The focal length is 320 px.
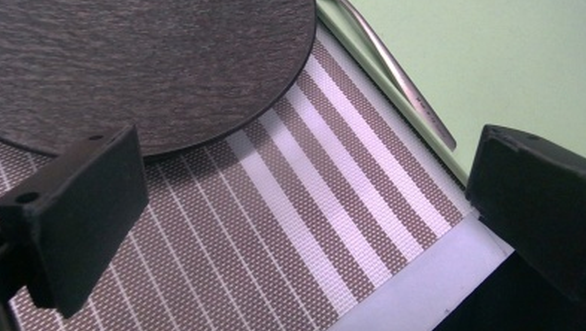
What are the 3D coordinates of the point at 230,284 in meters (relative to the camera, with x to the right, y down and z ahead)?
(-0.029, 0.054, 0.147)

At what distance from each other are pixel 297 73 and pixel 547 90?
19.1 cm

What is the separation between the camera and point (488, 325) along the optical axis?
158 mm

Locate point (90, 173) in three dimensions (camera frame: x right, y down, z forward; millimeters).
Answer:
(-41, 2, 65)

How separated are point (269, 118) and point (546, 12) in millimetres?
259

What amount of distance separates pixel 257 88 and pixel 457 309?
14.9cm

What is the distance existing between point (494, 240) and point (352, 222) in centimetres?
8.2

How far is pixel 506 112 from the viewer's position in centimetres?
21.9

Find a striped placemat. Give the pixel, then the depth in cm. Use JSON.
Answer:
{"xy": [269, 233], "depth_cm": 15.9}

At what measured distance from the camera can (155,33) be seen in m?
0.187

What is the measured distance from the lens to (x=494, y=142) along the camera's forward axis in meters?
0.080

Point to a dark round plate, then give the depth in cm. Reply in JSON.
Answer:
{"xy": [134, 54], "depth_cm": 17.9}

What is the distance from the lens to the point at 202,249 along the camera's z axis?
0.151 m

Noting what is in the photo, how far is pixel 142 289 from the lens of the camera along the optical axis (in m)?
0.139

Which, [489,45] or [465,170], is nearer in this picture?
[465,170]

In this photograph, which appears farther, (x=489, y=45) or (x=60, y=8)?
(x=489, y=45)

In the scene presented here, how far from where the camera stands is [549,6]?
27.4 cm

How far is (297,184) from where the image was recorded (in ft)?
0.566

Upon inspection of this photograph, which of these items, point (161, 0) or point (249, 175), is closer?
point (249, 175)

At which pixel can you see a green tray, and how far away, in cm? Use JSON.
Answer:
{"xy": [491, 54], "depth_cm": 23.9}

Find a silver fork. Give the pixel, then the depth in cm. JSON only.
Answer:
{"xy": [392, 63], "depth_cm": 21.2}
